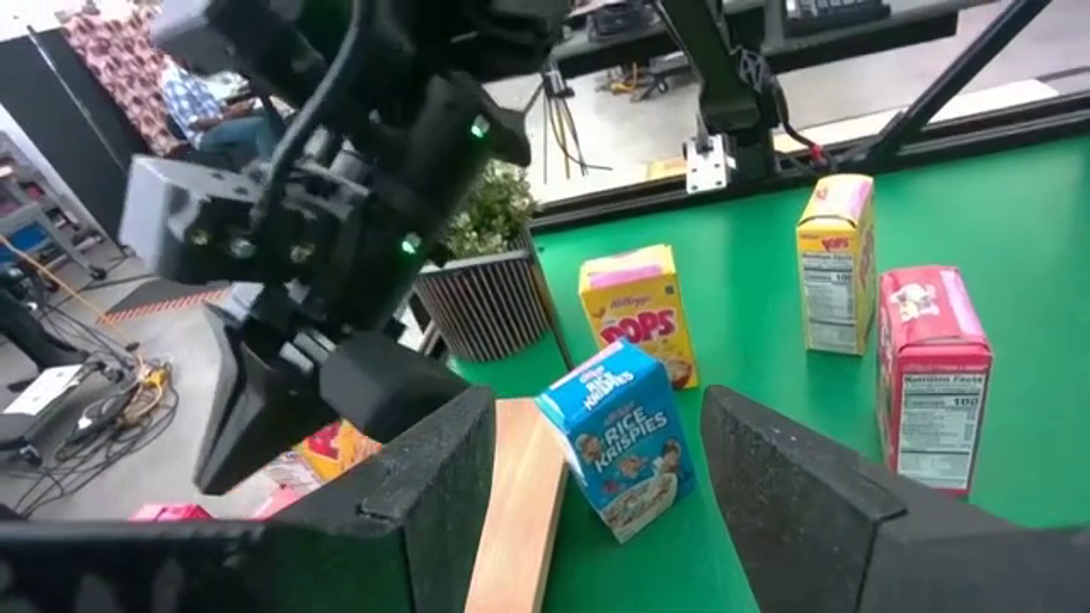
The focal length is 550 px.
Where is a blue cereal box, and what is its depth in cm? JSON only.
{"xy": [607, 406], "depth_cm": 31.8}
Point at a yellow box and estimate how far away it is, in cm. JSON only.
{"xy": [631, 292], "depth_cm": 41.2}
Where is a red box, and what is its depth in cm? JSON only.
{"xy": [932, 339], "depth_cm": 27.6}
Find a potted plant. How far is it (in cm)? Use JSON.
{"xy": [482, 295], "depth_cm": 53.1}
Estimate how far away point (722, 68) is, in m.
0.556
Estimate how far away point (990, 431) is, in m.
0.355
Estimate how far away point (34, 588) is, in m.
0.036
